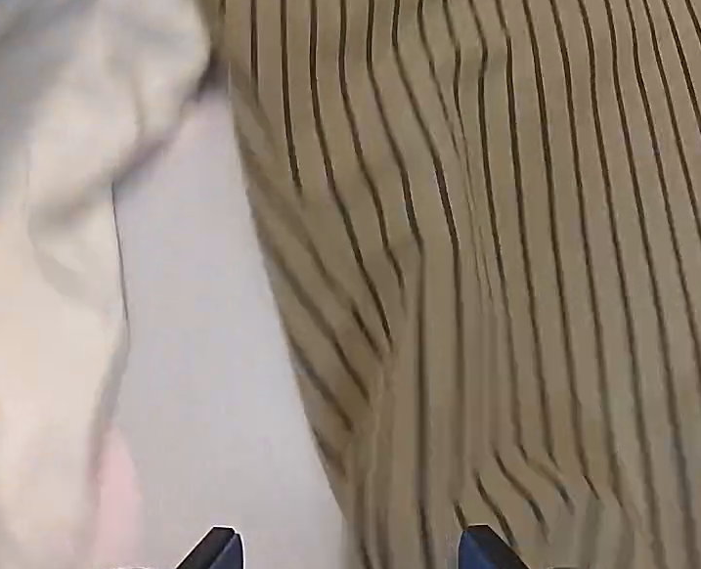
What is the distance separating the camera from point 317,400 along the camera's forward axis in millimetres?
218

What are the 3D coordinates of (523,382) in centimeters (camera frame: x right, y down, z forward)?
(5.4, 3.0, 21.9)

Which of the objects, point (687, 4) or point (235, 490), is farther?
point (687, 4)

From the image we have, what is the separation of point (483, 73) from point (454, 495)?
0.150m

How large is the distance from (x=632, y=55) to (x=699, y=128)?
0.129 ft

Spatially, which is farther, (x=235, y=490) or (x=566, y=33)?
(x=566, y=33)

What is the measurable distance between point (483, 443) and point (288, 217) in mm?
95

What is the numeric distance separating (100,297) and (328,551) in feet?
0.359

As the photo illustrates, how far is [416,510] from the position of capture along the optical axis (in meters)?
0.201

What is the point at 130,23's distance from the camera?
0.827 ft

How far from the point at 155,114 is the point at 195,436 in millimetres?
113

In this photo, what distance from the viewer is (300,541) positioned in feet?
0.675

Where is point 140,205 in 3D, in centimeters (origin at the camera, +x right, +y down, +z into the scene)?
(-7.1, -2.8, 23.9)

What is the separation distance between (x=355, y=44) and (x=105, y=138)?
0.312 feet

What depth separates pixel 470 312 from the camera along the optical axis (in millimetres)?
226

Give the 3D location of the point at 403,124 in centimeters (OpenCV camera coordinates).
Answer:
(1.8, -5.6, 24.7)

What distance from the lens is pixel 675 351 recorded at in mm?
222

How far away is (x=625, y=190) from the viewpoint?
241 millimetres

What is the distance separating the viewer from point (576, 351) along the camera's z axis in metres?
0.222

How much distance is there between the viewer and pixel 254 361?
22.4cm
